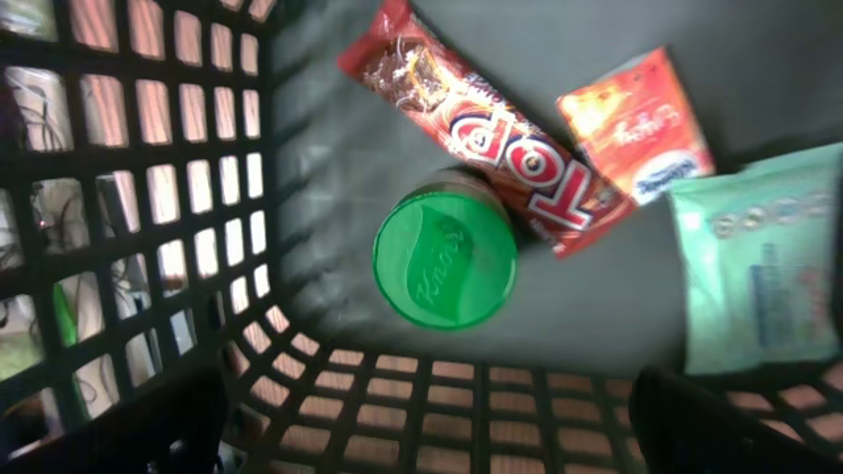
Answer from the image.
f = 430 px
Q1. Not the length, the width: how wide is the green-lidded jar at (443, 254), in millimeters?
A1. around 55 millimeters

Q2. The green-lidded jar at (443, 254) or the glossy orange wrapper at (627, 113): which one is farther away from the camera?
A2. the glossy orange wrapper

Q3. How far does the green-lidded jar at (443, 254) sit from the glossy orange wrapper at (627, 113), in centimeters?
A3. around 13.1 centimeters

